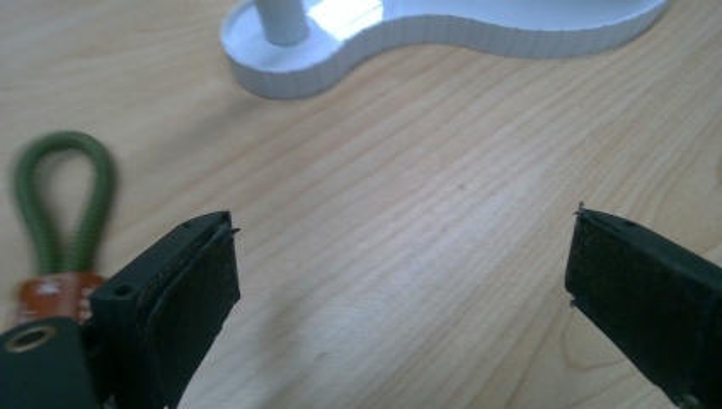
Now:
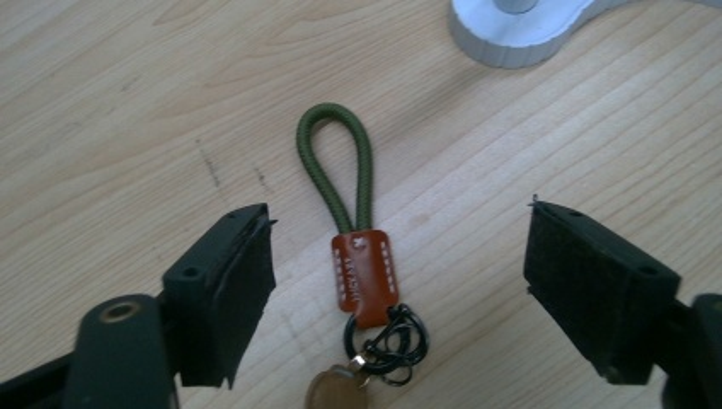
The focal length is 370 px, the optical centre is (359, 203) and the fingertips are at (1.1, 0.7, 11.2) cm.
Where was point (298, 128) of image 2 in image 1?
[23, 157]
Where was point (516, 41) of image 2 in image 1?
[278, 67]
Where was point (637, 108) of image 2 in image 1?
[410, 133]
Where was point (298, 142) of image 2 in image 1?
[18, 173]
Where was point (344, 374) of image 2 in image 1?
out of view
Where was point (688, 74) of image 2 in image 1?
[457, 103]
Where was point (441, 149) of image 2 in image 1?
[199, 180]
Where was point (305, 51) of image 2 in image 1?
[70, 85]
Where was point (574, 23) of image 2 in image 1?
[338, 52]
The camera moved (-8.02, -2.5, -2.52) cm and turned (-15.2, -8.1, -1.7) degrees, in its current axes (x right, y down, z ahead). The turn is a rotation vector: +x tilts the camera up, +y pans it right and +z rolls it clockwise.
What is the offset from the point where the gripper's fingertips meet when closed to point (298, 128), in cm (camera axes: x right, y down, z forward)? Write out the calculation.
Same point in image 1: (23, 157)
Lens distortion: small
Corrected for the turn = (23, 157) rotated by (15.2, 8.1, 1.7) degrees = (92, 53)
Parallax in x = 92 − 298 = -206 px
Pixels from centre = 92 − 359 = -267 px
Depth = (focal length × move right − pixels from centre × move ahead) ÷ parallax = (370 × (-8.02) − (-267) × (-2.52)) ÷ (-206) = (-2967.4 − 672.84) ÷ (-206) = -3640.24 ÷ (-206) = 17.7 cm
Right of the camera = (x − centre x) × depth ÷ focal length = (298 − 359) × 17.7 ÷ 370 = -2.9 cm
Down from the camera = (y − centre y) × depth ÷ focal length = (128 − 203) × 17.7 ÷ 370 = -3.6 cm
Offset = (right, down, depth) − fingertips = (-2.9, -3.6, 17.7) − (1.1, 0.7, 11.2) = (-4.0, -4.3, 6.5) cm
Between the fingers? no
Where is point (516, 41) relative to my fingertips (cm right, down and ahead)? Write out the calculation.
Same point in image 1: (278, 67)
Lens distortion: small
Corrected for the turn = (278, 67) rotated by (15.2, 8.1, 1.7) degrees = (330, -57)
Parallax in x = 330 − 516 = -186 px
Pixels from centre = 330 − 359 = -29 px
Depth = (focal length × move right − pixels from centre × move ahead) ÷ parallax = (370 × (-8.02) − (-29) × (-2.52)) ÷ (-186) = (-2967.4 − 73.08) ÷ (-186) = -3040.48 ÷ (-186) = 16.3 cm
Right of the camera = (x − centre x) × depth ÷ focal length = (516 − 359) × 16.3 ÷ 370 = 6.9 cm
Down from the camera = (y − centre y) × depth ÷ focal length = (41 − 203) × 16.3 ÷ 370 = -7.1 cm
Offset = (right, down, depth) − fingertips = (6.9, -7.1, 16.3) − (1.1, 0.7, 11.2) = (5.8, -7.8, 5.1) cm
Between the fingers? no
